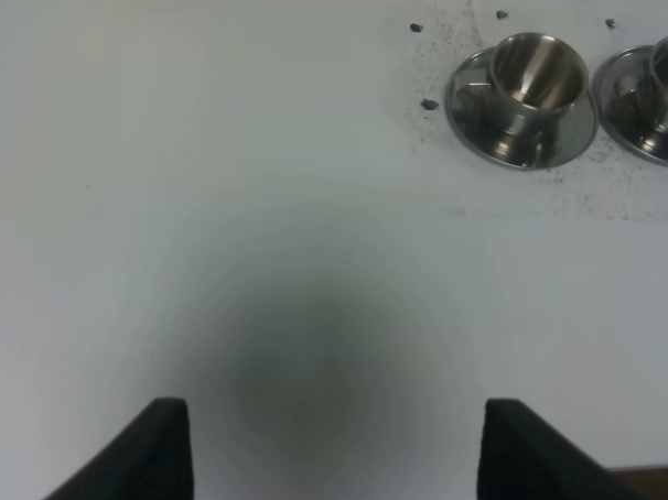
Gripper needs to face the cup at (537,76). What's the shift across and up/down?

Go 13.0 centimeters right and 1.8 centimeters up.

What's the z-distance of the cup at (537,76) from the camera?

Maybe 41.0 centimeters.

